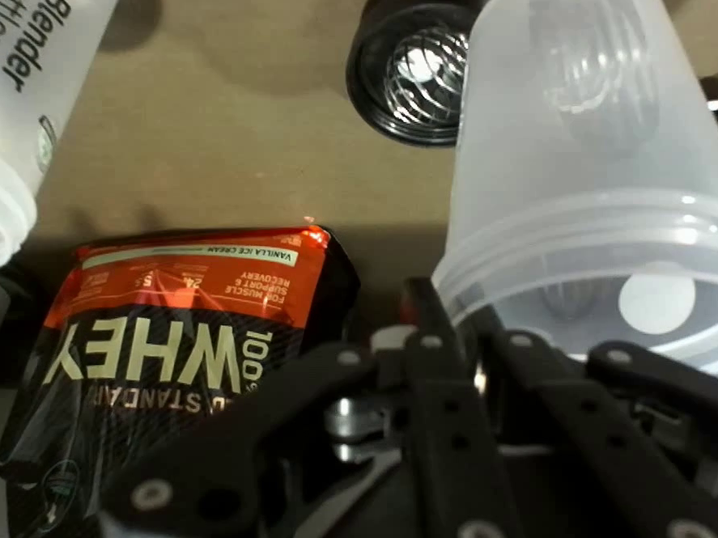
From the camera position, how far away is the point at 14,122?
0.751ft

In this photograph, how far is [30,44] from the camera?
24.1 centimetres

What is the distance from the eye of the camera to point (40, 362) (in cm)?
53.3

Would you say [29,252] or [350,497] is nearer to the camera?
[350,497]

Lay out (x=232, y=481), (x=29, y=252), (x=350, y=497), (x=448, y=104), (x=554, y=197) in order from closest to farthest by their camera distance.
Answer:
(x=232, y=481) → (x=350, y=497) → (x=554, y=197) → (x=448, y=104) → (x=29, y=252)

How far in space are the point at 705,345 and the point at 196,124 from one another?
36.3 centimetres

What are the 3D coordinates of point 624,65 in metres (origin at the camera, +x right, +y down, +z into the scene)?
(0.078, -0.060, 0.178)

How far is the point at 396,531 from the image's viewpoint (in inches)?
3.23

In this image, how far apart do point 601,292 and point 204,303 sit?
1.202ft

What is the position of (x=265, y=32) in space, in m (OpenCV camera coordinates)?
(-0.057, -0.144, 0.359)

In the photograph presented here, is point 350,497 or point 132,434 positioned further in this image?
point 132,434

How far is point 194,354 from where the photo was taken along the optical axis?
0.500 m

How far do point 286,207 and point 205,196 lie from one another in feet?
0.235

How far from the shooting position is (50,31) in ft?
0.826

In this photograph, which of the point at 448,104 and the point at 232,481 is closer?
the point at 232,481

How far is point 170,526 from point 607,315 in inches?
6.39

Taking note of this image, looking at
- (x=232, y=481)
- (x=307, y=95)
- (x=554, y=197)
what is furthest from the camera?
(x=307, y=95)

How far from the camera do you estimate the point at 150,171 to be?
491 mm

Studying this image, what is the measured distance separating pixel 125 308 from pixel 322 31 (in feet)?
0.977

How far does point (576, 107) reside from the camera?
171 mm

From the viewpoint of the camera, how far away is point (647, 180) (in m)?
0.147

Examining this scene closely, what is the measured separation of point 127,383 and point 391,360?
414 mm

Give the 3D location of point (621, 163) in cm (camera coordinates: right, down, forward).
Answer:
(6.6, -2.7, 15.2)
